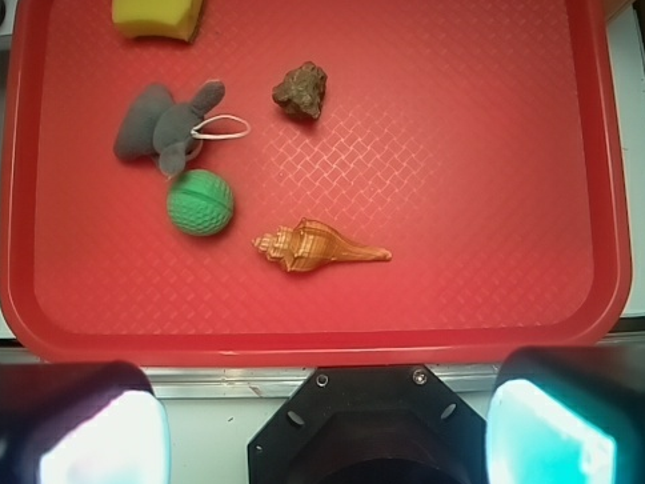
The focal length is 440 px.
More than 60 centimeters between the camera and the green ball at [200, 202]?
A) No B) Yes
A) No
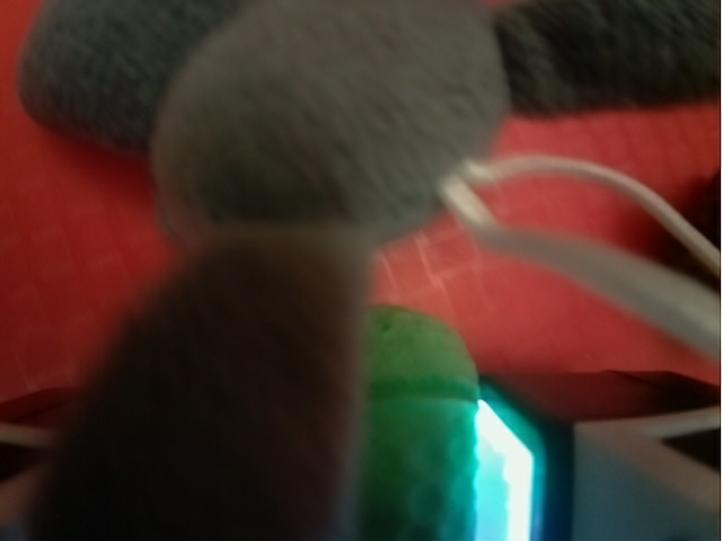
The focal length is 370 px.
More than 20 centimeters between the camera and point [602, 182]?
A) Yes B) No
B) No
